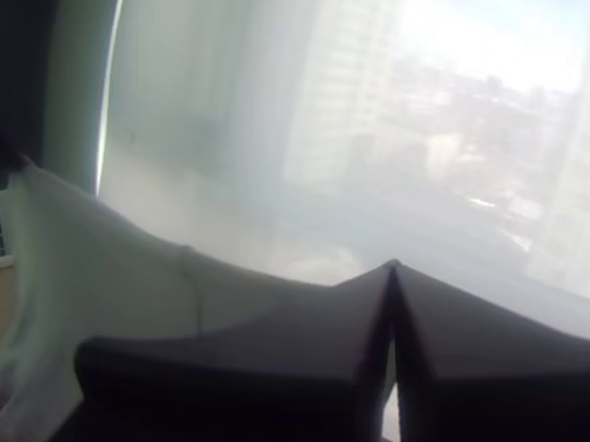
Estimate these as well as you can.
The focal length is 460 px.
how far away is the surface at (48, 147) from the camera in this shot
The distance from the camera to the surface at (48, 147) comes out to 1626 mm.
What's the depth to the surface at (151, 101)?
The estimated depth of the surface at (151, 101) from the camera is 1094 mm.
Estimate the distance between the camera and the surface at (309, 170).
In camera coordinates, the surface at (309, 170) has a depth of 837 mm.
